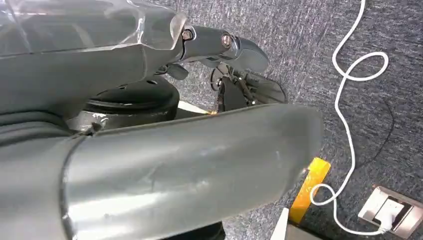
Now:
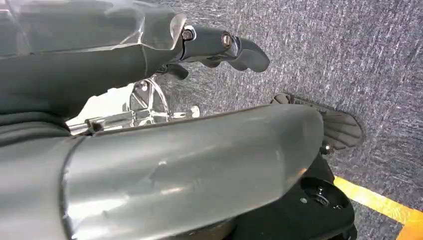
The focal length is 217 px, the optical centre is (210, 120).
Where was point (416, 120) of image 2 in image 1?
[321, 87]
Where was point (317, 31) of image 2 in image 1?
[254, 7]
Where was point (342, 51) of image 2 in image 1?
[273, 27]
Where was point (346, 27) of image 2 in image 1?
[277, 6]
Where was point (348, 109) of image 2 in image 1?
[276, 78]
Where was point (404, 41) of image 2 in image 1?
[317, 22]
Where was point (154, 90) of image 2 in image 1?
hidden
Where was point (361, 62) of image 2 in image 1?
[287, 38]
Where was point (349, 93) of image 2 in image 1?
[277, 64]
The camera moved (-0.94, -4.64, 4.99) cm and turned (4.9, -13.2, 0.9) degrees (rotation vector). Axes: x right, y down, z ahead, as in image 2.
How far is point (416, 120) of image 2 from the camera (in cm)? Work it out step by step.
Same point in image 1: (321, 87)
Lens distortion: small
Corrected for the turn = (321, 87) rotated by (-4.9, 13.2, -0.9) degrees = (392, 100)
Parallax in x = 392 - 416 = -24 px
Pixels from centre = 392 - 210 = 182 px
Depth = (focal length * move right - pixels from centre * move ahead) / parallax = (217 * (-0.94) - 182 * 4.99) / (-24) = (-203.98 - 908.18) / (-24) = -1112.16 / (-24) = 46.3 cm
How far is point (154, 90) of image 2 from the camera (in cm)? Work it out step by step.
Same point in image 1: hidden, so can't triangulate
Depth by eye ≈ 93.4 cm
